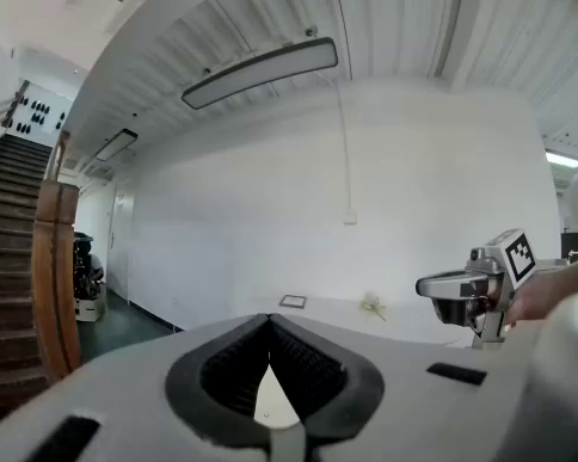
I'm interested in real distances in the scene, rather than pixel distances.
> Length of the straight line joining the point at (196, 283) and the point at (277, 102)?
2.06m
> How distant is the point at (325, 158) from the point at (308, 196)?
0.34m
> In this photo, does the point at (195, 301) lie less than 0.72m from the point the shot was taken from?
no
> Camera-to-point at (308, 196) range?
1.40m
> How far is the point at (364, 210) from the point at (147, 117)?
2.70m
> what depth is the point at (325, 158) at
1.39m
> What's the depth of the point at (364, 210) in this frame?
1.26m
